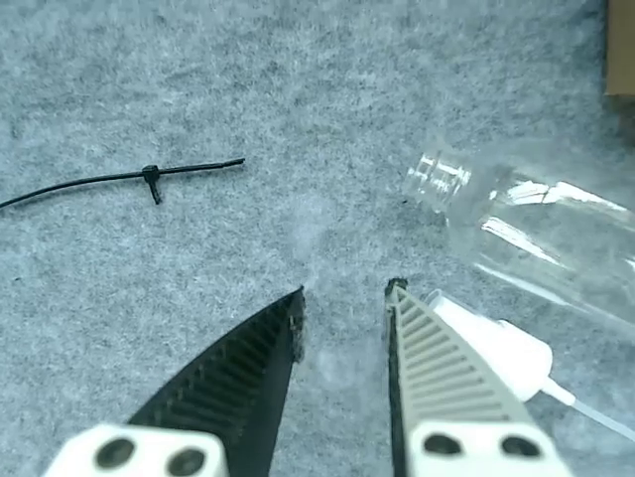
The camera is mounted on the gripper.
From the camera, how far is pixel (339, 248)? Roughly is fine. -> 16 cm.
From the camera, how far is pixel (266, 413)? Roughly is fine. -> 10 cm.
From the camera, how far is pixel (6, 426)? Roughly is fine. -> 20 cm.
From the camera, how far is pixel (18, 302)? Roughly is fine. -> 18 cm.
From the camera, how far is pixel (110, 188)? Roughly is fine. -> 16 cm.
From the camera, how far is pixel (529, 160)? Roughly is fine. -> 14 cm.
